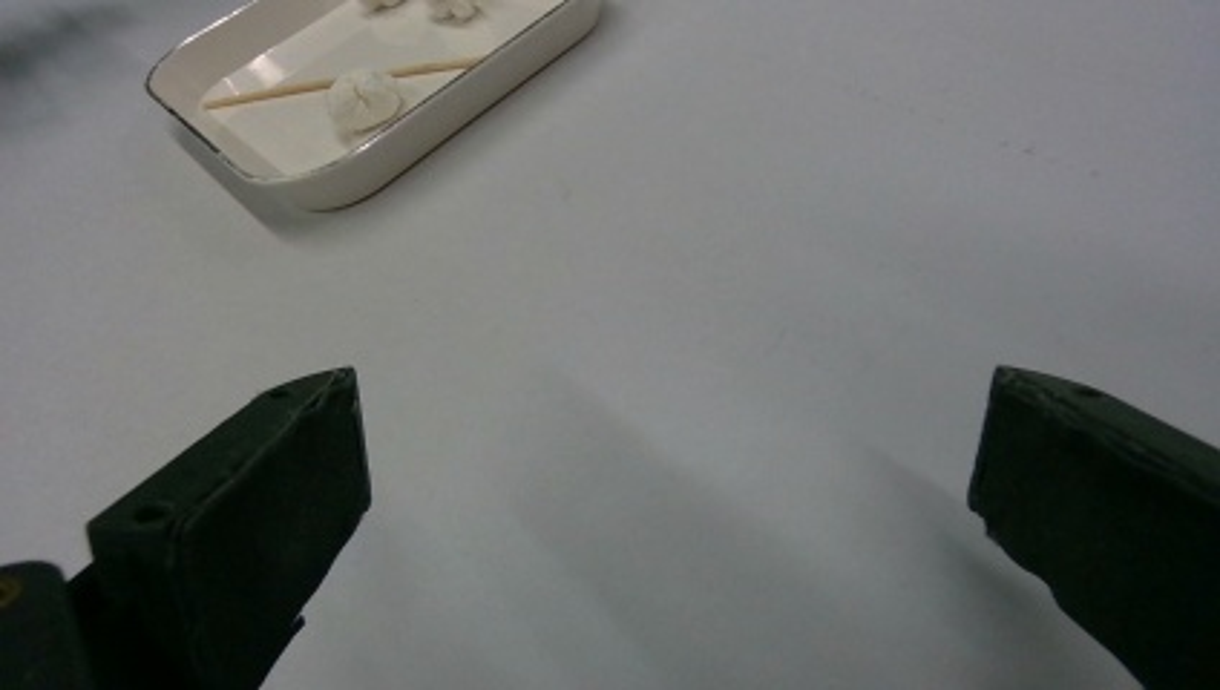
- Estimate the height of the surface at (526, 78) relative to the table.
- Relative to the table, the height of the surface at (526, 78) is 0.0 in.
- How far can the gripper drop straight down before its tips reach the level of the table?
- The tool tip's height over the table is 0.7 in.
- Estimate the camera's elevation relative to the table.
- The camera is 4.5 in above the table.
